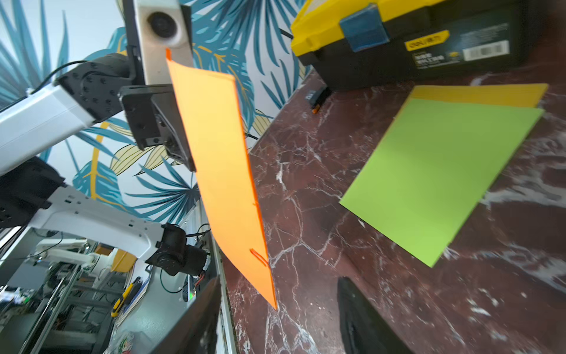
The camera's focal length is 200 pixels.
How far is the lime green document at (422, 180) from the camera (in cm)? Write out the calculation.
True span ≈ 20.9 cm
Edge pixels: (384, 234), (477, 104)
Apparent span = √((477 − 384)² + (234 − 104)²) = 160 px
Depth = focal length × true span / apparent span = 200 × 20.9 / 160 = 26.1 cm
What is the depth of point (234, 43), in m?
0.627
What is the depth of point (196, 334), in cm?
6.7
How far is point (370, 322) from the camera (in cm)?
6.6
